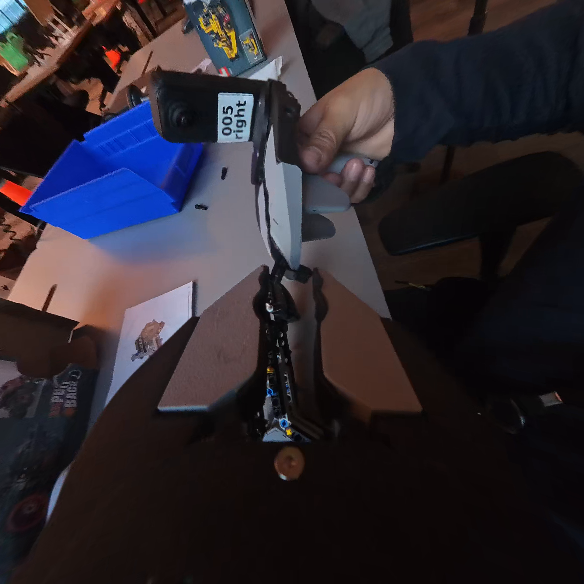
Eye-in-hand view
Input: Depth ordering question: the surface at (317, 348) in front of the surface at (34, 443) relative to the camera?
Output: yes
Input: camera to the surface at (547, 232) distance pls
[cm] Reply in plain English.
Output: Looking through the camera, the surface at (547, 232) is about 20 centimeters away.
Input: Tell me which of the surface at (178, 221) and the surface at (497, 361) sits nearer to the lens. Reply in plain English.
Output: Between the surface at (178, 221) and the surface at (497, 361), the lens is nearest to the surface at (497, 361).
Input: From the camera, how far is the surface at (213, 278)? [cm] Reply in plain English.
Output: Along the camera's viewing axis, the surface at (213, 278) is 34 centimeters out.
Input: how far apart the surface at (497, 361) and the surface at (547, 232)
[cm] Reply in plain English.
Output: The direct distance between the surface at (497, 361) and the surface at (547, 232) works out to 11 centimeters.
Input: Where along the depth axis is the surface at (227, 342), counting from the camera? [cm] Reply in plain English.
Output: The surface at (227, 342) has a depth from the camera of 8 centimeters.
